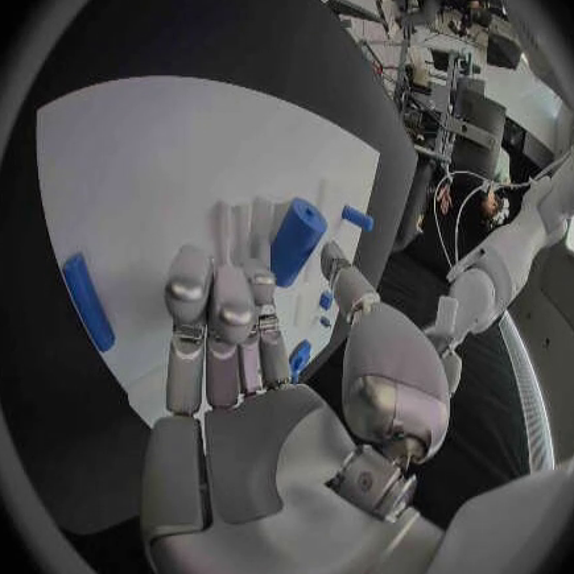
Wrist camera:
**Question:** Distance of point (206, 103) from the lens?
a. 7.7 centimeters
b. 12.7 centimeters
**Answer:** a

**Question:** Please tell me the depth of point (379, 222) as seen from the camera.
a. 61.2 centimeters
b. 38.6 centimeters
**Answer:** b

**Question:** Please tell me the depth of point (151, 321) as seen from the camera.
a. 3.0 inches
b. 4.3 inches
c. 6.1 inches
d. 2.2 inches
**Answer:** b

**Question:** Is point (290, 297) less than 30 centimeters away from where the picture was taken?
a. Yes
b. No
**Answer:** a

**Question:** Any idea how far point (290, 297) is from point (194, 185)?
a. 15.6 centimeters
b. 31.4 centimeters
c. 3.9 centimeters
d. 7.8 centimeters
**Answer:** a

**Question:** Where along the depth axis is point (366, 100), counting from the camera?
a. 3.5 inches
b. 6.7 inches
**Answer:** b

